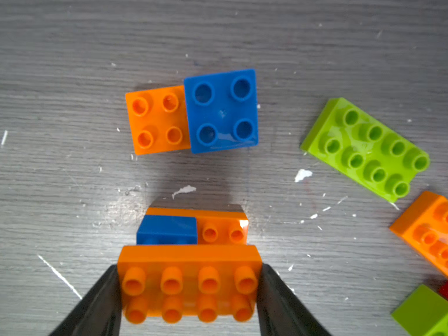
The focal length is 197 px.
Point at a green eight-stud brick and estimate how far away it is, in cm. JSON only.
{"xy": [365, 150], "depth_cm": 10.7}
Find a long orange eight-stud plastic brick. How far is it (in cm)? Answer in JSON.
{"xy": [189, 284], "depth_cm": 8.4}
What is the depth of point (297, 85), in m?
0.110
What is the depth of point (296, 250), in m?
0.131
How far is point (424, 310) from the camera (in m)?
0.130
